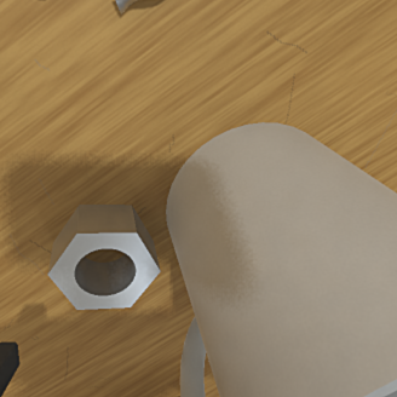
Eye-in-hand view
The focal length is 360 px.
lateral and vertical end effector move to the nut at 103,276:
left by 1.7 cm; up by 0.2 cm
end effector to the nut at 103,276 axial:
4.7 cm
